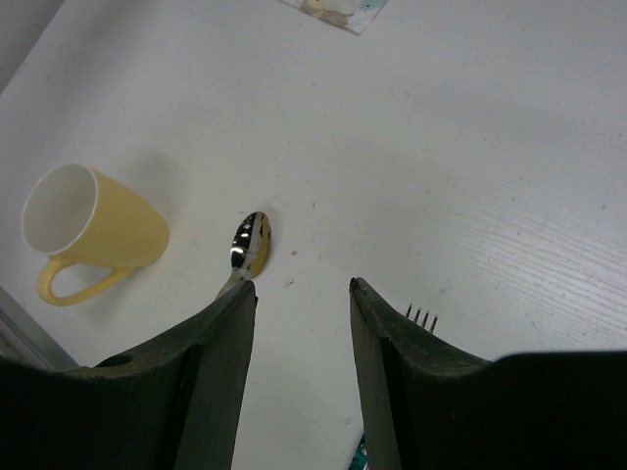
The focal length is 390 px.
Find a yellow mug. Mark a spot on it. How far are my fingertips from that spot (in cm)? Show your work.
Where the fingertips would meet: at (301, 288), depth ≈ 14.9 cm
Yellow mug: at (66, 205), depth ≈ 34.5 cm
Forward = object depth − fingertip depth = 34.5 − 14.9 = 19.6 cm
Right of the fingertips ≈ -21.9 cm
Down from the fingertips ≈ -4.9 cm
Straight-line distance = √(forward² + right² + down²) = √(19.6² + (-21.9)² + (-4.9)²) = 29.8 cm
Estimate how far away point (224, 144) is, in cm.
40.5
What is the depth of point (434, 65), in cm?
35.2
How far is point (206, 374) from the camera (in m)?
0.088
